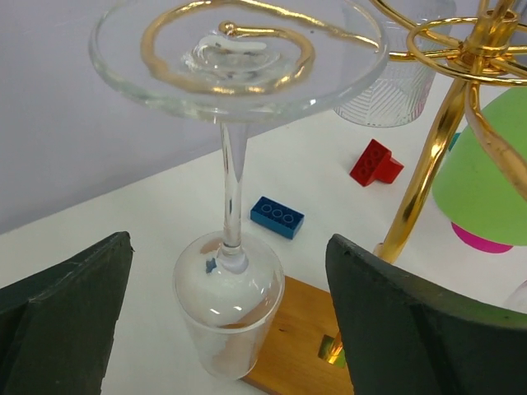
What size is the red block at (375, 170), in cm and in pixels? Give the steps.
Physical size: about 6.0 cm
Edge pixels: (365, 186), (389, 151)
Apparent size = sqrt((389 - 365)^2 + (186 - 151)^2) = 42 px
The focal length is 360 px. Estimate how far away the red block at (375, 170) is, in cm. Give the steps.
Depth = focal length * physical size / apparent size = 360 * 6.0 / 42 = 51.4 cm
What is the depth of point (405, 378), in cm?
8.2
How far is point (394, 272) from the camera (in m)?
0.100
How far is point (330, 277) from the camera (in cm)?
14.2
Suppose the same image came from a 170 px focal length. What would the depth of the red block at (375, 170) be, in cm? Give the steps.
Depth = focal length * physical size / apparent size = 170 * 6.0 / 42 = 24.3 cm
